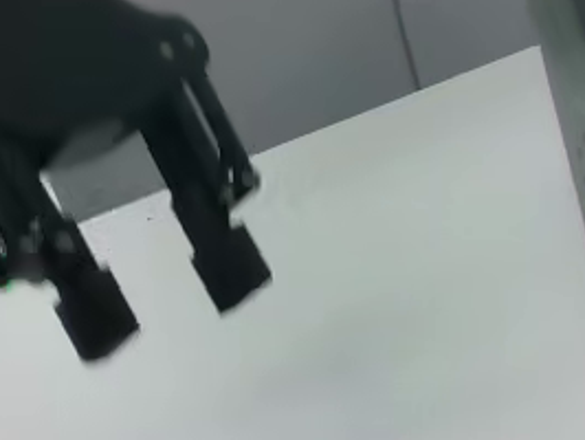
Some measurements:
Question: The spot at (526,144) is how far from the camera?
A) 66.1 centimeters
B) 206.3 centimeters
C) 96.6 centimeters
D) 141.1 centimeters
Answer: A

Question: The spot at (330,359) is how far from the camera?
A) 107.6 centimeters
B) 55.8 centimeters
Answer: B

Question: The spot at (473,399) is how far from the camera?
A) 50.8 centimeters
B) 105.4 centimeters
C) 218.8 centimeters
Answer: A

